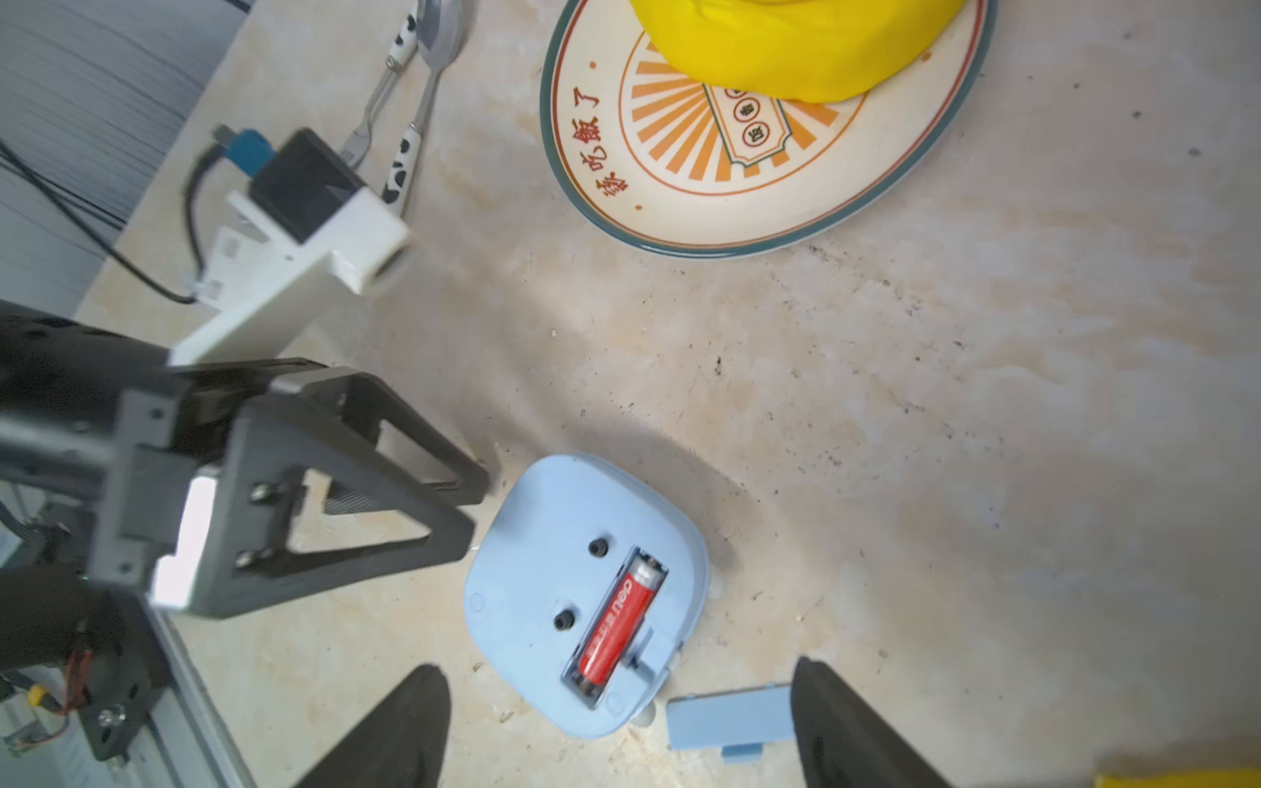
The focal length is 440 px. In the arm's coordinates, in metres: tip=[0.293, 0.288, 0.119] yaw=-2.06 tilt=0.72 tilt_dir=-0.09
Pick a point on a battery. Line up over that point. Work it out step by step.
Battery: pixel (620, 625)
Spot straight below the gripper: (687, 606)
Gap right in the image ≈ -0.026 m
Gap up in the image ≈ -0.008 m
Image right, in the arm's axes = (cos(yaw), sin(yaw)) = (cos(-2.06), sin(-2.06)) = (-0.470, -0.883)
Image up, in the arm's axes = (-sin(yaw), cos(yaw)) = (0.883, -0.470)
Move = gap right × image right + gap up × image up = -0.026 × (-0.470, -0.883) + (-0.008) × (0.883, -0.470) = (0.005, 0.027) m
Goal = tip + move = (0.293, 0.288) + (0.005, 0.027) = (0.298, 0.315) m
Length of the move = √(0.005² + 0.027²) = 0.027 m
Lined up before the move (within 0.02 m)? 0.027 ≥ 0.02, so no
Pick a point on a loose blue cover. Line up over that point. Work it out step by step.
Loose blue cover: pixel (731, 722)
Spot straight below the gripper: (687, 606)
Gap right in the image ≈ 0.010 m
Gap up in the image ≈ -0.048 m
Image right, in the arm's axes = (cos(yaw), sin(yaw)) = (cos(-2.06), sin(-2.06)) = (-0.470, -0.883)
Image up, in the arm's axes = (-sin(yaw), cos(yaw)) = (0.883, -0.470)
Move = gap right × image right + gap up × image up = 0.010 × (-0.470, -0.883) + (-0.048) × (0.883, -0.470) = (-0.047, 0.014) m
Goal = tip + move = (0.293, 0.288) + (-0.047, 0.014) = (0.246, 0.302) m
Length of the move = √((-0.047)² + 0.014²) = 0.049 m
Lined up before the move (within 0.02 m)? 0.049 ≥ 0.02, so no
